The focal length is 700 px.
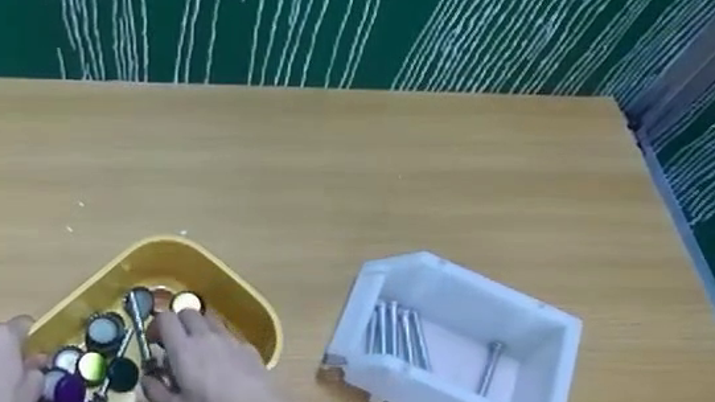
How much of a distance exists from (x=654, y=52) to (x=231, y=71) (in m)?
0.475

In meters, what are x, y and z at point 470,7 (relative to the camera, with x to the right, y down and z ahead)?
(0.109, -0.198, 0.821)

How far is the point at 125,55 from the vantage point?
76.2 cm

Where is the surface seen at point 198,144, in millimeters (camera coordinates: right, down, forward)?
(-169, -64, 759)

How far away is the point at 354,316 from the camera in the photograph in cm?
65.0

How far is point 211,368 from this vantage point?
19.57 inches

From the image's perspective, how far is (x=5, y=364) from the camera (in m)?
0.461

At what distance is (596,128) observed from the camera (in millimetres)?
939

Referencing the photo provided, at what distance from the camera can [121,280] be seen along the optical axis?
0.597m

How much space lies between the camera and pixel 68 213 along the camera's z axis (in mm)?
661

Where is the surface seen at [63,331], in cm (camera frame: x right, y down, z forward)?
(-25.0, 11.1, 56.4)

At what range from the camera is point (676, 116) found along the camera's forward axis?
992mm

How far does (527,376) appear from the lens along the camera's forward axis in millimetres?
706

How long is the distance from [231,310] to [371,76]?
0.384 meters
